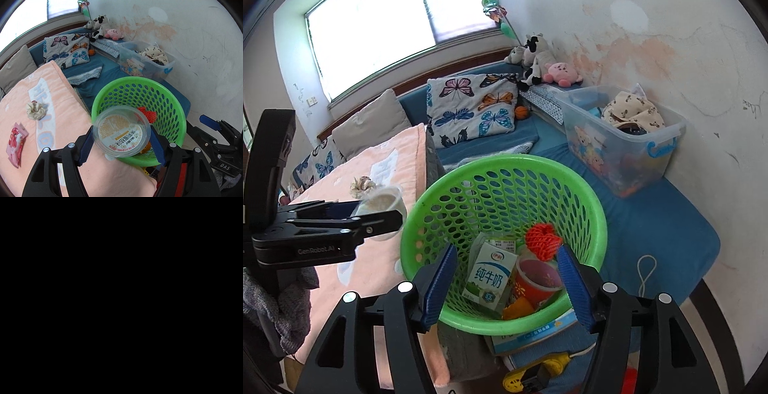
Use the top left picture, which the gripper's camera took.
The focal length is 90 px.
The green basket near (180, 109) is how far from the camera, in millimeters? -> About 255 mm.
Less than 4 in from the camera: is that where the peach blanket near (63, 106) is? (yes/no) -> No.
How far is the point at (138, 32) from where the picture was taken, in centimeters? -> About 72.8 cm.
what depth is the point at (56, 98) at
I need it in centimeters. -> About 23.4 cm.
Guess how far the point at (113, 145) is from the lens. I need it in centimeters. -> About 10.0 cm.
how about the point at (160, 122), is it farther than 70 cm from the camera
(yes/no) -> No.
